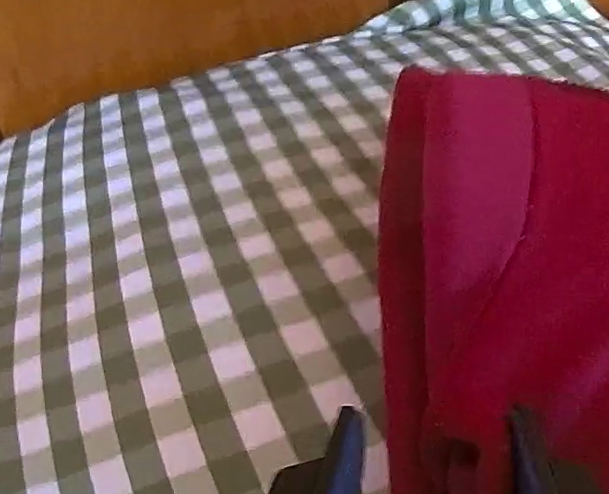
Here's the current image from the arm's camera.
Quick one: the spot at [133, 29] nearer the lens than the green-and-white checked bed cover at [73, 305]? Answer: Nope.
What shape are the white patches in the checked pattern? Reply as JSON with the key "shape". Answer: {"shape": "square"}
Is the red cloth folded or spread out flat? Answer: The red cloth is folded.
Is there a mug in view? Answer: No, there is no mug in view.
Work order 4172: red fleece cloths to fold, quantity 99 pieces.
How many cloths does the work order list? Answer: The work order lists 99 pieces.
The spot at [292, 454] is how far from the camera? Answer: Roughly 17.3 cm from the viewpoint.
